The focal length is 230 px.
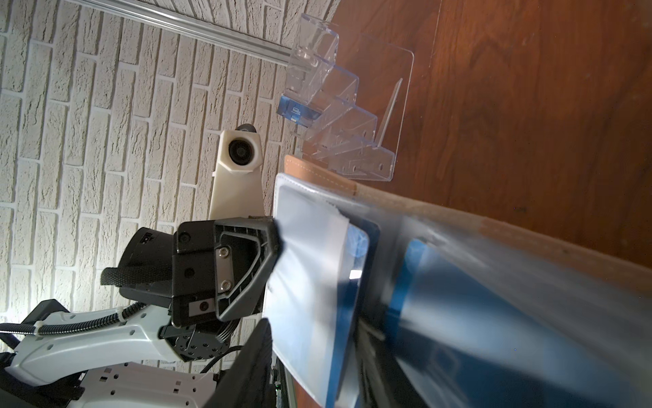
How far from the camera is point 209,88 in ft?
2.202

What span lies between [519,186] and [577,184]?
18mm

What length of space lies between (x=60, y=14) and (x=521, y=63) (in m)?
0.980

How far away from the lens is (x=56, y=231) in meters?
0.620

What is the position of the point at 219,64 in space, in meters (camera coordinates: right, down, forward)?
(-0.279, -0.373, 0.674)

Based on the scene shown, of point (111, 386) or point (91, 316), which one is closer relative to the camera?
point (91, 316)

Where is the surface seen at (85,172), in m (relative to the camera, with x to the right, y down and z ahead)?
(-0.626, -0.069, 0.622)

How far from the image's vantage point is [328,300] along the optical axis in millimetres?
97

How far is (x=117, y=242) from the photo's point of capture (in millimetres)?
650

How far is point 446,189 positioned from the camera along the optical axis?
5.21 inches

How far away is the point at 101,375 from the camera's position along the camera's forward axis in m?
0.312

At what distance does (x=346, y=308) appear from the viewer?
0.090 meters

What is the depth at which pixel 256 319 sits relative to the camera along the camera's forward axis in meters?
0.327

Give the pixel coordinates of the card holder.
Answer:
[318,172]

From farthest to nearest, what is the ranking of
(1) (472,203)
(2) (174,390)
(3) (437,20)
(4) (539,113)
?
(2) (174,390)
(3) (437,20)
(1) (472,203)
(4) (539,113)

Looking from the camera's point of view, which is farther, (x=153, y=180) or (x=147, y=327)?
(x=153, y=180)

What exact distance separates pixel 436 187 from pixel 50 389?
47.1 centimetres

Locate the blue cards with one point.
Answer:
(459, 300)

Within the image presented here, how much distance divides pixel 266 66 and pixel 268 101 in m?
0.098
